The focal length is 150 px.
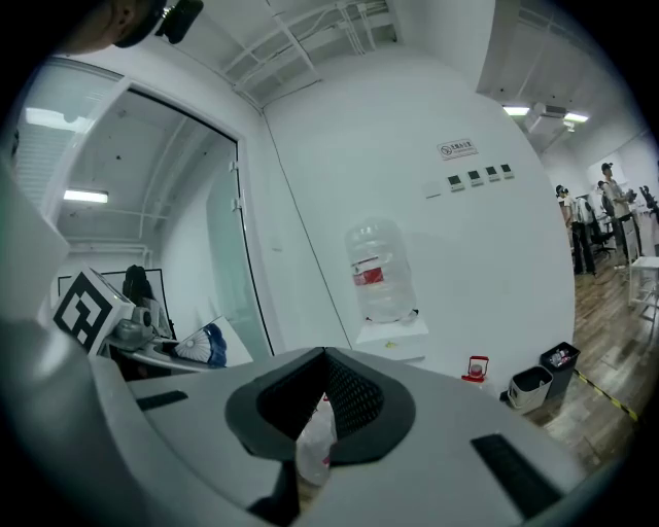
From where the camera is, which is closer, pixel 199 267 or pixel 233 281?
pixel 233 281

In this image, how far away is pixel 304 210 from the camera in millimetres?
1003

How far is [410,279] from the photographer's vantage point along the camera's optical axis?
633 mm

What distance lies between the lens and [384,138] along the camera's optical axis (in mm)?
797

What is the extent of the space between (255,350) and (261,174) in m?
1.28

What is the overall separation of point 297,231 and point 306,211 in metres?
0.14

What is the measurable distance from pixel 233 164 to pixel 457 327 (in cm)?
180.9

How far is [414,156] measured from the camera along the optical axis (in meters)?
0.74

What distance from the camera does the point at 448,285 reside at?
0.71 m

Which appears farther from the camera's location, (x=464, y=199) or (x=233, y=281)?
(x=233, y=281)

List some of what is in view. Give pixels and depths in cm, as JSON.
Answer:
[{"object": "dispenser", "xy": [389, 335], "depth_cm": 58.1}]

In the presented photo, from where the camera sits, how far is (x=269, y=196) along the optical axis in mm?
1091

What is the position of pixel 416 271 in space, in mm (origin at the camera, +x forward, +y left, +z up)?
(774, -473, -28)

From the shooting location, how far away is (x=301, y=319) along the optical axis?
1028 mm

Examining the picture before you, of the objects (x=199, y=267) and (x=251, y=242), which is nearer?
(x=251, y=242)

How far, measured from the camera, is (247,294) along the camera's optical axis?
0.88m

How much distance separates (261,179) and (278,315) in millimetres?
994

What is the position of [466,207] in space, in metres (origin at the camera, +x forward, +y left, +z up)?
(0.654, -0.752, 0.319)
